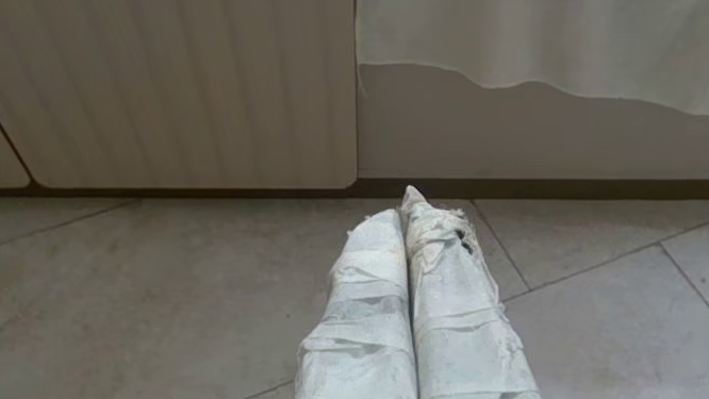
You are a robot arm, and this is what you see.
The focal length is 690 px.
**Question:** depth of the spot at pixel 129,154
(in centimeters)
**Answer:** 85.5 cm

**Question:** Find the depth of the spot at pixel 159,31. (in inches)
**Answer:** 27.7 in

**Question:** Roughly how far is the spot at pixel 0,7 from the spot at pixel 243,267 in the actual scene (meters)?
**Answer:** 0.396 m

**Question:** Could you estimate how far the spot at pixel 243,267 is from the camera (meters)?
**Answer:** 0.877 m

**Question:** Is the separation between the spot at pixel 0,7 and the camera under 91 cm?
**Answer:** Yes

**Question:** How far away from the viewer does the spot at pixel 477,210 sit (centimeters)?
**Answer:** 93.4 cm

